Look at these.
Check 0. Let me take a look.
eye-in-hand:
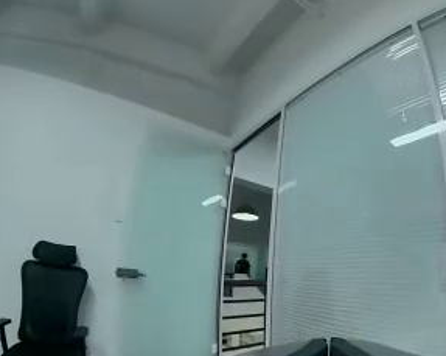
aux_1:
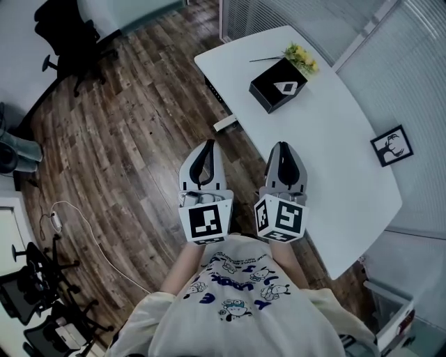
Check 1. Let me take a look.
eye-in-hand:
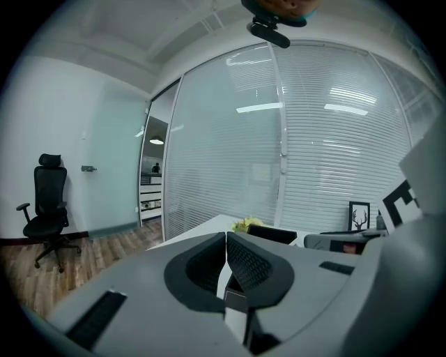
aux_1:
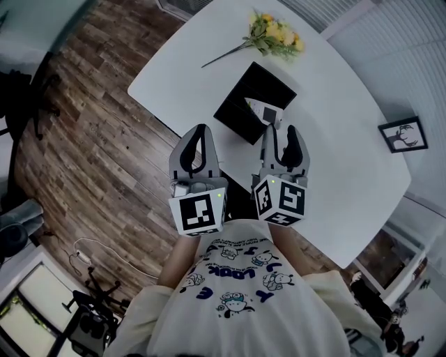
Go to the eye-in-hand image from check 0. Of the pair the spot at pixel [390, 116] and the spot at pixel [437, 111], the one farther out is the spot at pixel [390, 116].
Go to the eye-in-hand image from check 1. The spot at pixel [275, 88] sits 0.58m from the camera.
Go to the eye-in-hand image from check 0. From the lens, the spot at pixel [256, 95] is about 2.51m away.
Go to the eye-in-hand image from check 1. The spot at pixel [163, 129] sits 2.05m from the camera.
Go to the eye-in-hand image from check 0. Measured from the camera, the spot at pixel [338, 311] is 0.92m away.
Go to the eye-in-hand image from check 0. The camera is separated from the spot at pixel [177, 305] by 2.12m.
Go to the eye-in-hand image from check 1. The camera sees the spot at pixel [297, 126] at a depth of 0.54m.
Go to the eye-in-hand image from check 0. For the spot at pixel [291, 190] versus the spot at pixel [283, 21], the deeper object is the spot at pixel [283, 21].
